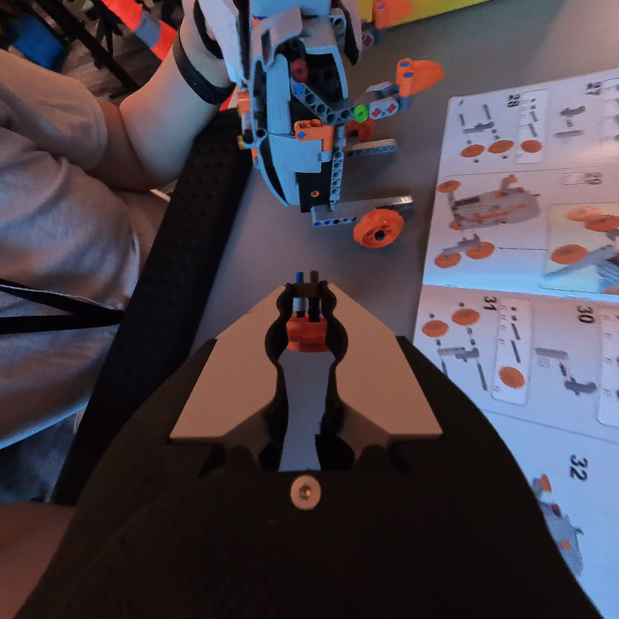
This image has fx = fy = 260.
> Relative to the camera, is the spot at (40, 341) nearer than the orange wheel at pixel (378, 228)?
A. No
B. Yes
A. No
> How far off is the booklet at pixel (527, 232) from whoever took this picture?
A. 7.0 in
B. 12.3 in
A. 7.0 in
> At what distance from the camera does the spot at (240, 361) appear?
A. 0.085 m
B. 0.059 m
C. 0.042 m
A. 0.085 m
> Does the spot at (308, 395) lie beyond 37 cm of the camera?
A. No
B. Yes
A. No
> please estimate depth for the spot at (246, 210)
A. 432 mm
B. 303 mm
B. 303 mm
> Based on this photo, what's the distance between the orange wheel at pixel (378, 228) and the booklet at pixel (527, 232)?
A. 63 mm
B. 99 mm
B. 99 mm
